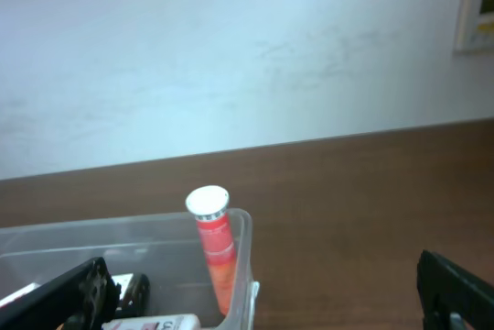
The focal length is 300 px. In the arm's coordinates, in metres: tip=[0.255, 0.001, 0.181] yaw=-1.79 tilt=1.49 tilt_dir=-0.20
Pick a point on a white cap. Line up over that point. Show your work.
White cap: pixel (206, 202)
Spot straight below the gripper: below the picture
Gap right in the picture ≈ -0.048 m
Gap up in the picture ≈ 0.129 m
Picture right, in the arm's axes = (cos(yaw), sin(yaw)) = (cos(-1.79), sin(-1.79)) = (-0.217, -0.976)
Picture up, in the arm's axes = (-sin(yaw), cos(yaw)) = (0.976, -0.217)
Move = gap right * picture right + gap up * picture up = -0.048 * (-0.217, -0.976) + 0.129 * (0.976, -0.217) = (0.136, 0.019) m
Goal = tip + move = (0.255, 0.001) + (0.136, 0.019) = (0.391, 0.020) m
Length of the move = sqrt(0.136^2 + 0.019^2) = 0.137 m
Lined up before the move (within 0.02 m)? 0.137 >= 0.02, so no
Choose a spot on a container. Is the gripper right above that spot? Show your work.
Container: pixel (15, 257)
Spot straight below the gripper: below the picture
Gap right in the picture ≈ -0.305 m
Gap up in the picture ≈ 0.178 m
Picture right, in the arm's axes = (cos(yaw), sin(yaw)) = (cos(-1.79), sin(-1.79)) = (-0.217, -0.976)
Picture up, in the arm's axes = (-sin(yaw), cos(yaw)) = (0.976, -0.217)
Move = gap right * picture right + gap up * picture up = -0.305 * (-0.217, -0.976) + 0.178 * (0.976, -0.217) = (0.240, 0.259) m
Goal = tip + move = (0.255, 0.001) + (0.240, 0.259) = (0.495, 0.260) m
Length of the move = sqrt(0.240^2 + 0.259^2) = 0.353 m
Lined up (within 0.02 m)? 0.353 >= 0.02, so no
